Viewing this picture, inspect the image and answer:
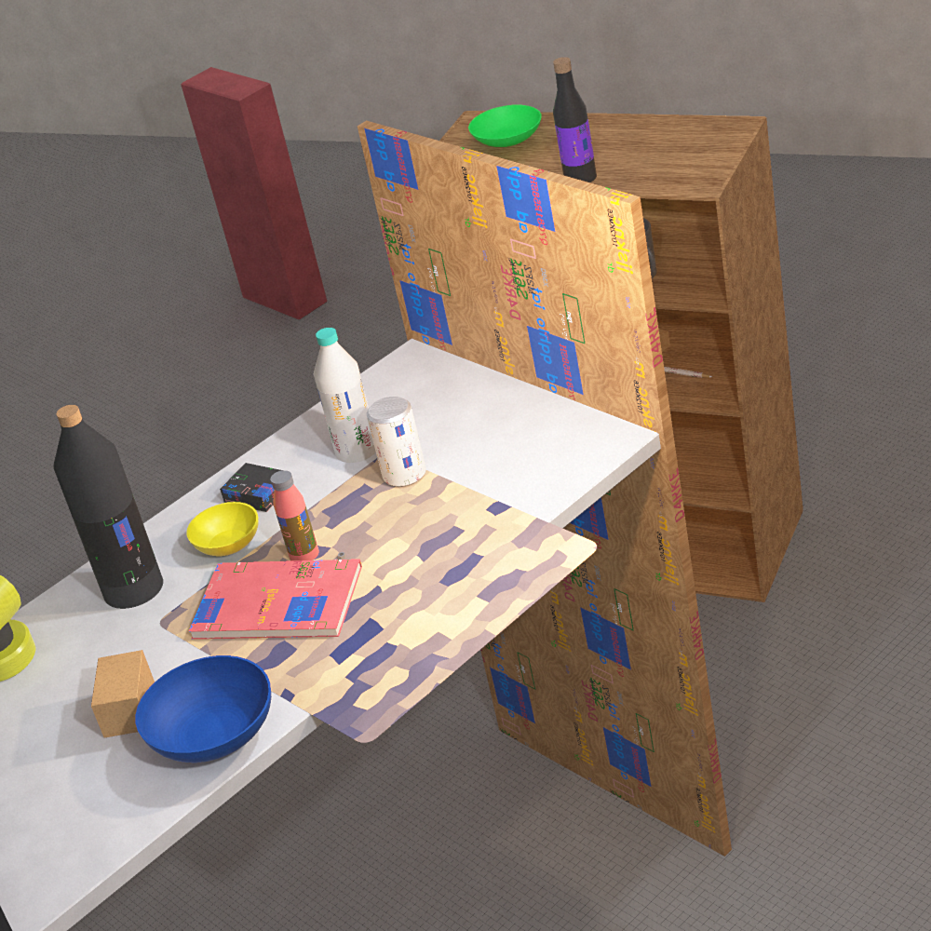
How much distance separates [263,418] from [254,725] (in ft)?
7.913

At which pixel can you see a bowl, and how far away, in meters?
(204, 708), 2.390 meters

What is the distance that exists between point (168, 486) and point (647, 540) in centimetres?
188.4

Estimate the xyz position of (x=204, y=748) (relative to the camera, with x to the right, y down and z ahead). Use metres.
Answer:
(-0.330, 0.357, 2.331)

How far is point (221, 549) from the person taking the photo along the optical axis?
8.590ft

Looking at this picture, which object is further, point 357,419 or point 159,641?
point 357,419

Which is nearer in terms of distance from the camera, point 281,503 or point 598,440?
point 281,503

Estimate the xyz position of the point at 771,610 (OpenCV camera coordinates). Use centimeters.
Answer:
(61.8, 29.2, 372.2)

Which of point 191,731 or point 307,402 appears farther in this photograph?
point 307,402

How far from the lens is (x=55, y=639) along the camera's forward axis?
8.440 feet

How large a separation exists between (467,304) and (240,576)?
59.5cm

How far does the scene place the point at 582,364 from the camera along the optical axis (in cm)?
275.0

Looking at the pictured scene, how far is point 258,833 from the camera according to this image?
3478mm

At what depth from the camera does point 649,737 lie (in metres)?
3.194

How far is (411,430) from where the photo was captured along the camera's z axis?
2.669 m

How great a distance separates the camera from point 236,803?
11.655 ft

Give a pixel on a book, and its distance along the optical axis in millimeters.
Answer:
(276, 600), 2529 millimeters

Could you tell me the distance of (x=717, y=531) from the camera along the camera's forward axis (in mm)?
3945

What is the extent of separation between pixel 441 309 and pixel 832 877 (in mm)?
1181
